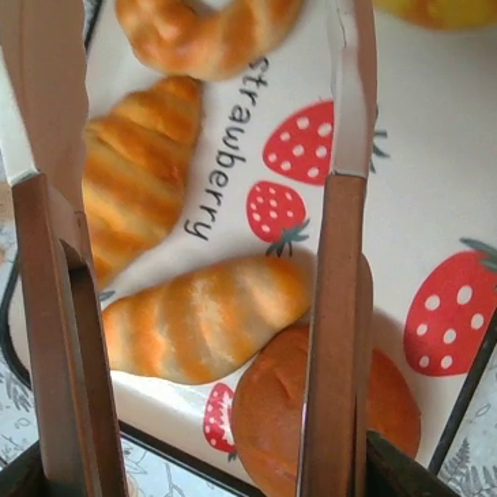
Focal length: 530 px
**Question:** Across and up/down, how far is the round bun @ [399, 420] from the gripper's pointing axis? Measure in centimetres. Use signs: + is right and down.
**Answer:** [+8.9, +9.2]

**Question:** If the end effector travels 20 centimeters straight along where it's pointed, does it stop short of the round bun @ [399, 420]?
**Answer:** no

